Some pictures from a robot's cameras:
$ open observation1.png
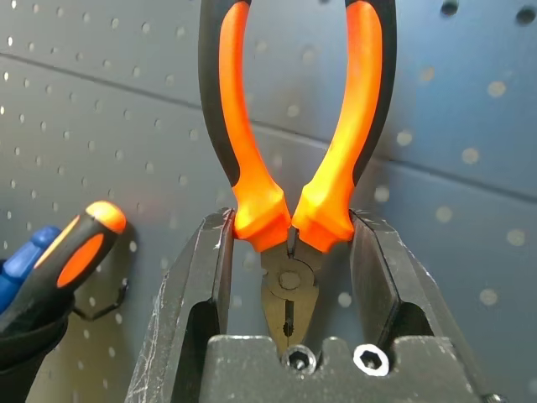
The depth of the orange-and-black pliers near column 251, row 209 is 0.124 m.
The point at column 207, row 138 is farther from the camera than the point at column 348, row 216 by 0.050 m.
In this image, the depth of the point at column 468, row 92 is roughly 0.127 m.
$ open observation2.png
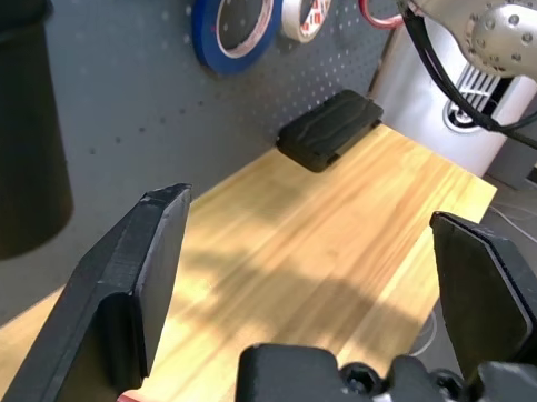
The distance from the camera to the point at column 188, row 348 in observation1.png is 0.079 m.
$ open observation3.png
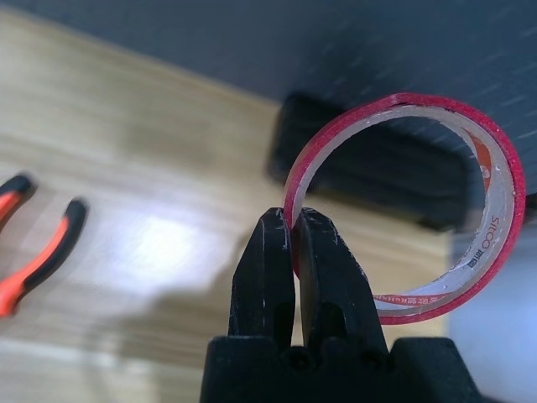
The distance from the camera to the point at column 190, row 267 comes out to 0.267 m.
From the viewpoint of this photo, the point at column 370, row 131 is 0.305 m away.
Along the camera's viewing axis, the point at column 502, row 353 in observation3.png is 0.576 m out.
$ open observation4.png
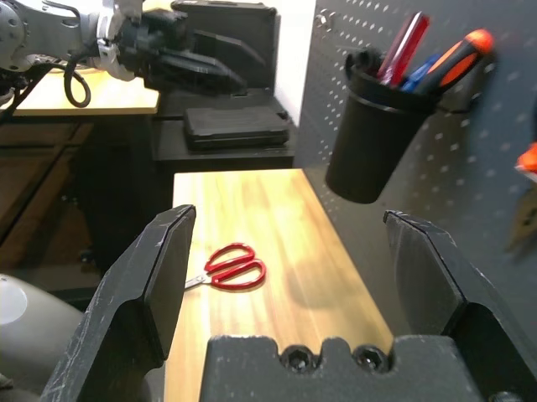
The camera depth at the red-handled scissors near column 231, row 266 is 0.515 m.
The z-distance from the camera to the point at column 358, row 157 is 0.304 m.
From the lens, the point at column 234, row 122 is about 1.104 m away.
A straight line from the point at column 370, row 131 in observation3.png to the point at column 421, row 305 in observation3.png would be 0.199 m long.
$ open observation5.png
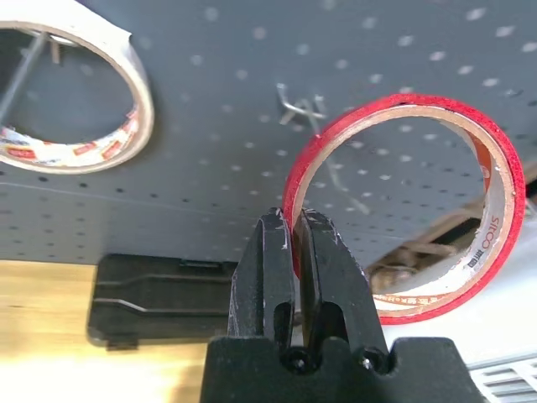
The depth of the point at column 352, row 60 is 0.183 m.
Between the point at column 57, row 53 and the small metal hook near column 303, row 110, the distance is 0.129 m.
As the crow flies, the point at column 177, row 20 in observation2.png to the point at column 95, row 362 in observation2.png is 0.327 m.
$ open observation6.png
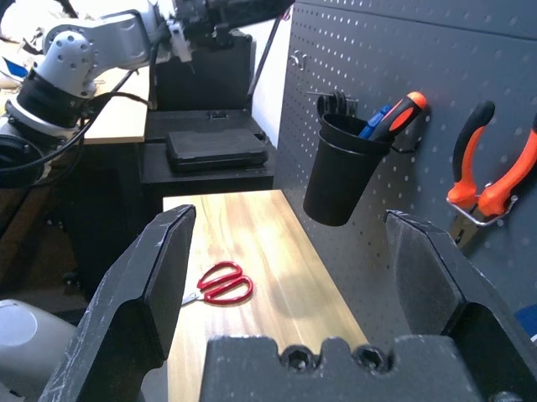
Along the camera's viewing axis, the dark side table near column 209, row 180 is 1.070 m out.
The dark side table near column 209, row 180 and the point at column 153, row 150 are 0.295 m apart.
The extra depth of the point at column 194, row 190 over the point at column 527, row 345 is 1.004 m.
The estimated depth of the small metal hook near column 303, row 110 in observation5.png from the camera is 0.202 m.
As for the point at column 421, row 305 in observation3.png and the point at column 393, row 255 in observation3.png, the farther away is the point at column 393, row 255 in observation3.png.
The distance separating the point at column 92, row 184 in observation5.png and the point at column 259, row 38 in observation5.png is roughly 0.154 m.
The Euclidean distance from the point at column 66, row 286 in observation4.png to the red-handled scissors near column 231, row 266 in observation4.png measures 0.953 m.
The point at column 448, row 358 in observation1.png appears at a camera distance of 0.068 m.
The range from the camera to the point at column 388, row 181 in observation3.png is 0.299 m.
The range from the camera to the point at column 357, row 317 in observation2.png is 0.443 m.
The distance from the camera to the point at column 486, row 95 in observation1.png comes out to 0.125 m.
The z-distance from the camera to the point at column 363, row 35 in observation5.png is 0.173 m.
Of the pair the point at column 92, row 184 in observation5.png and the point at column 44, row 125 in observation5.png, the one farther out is the point at column 92, row 184 in observation5.png.
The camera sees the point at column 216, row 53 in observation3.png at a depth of 0.262 m.
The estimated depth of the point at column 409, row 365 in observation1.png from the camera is 0.066 m.
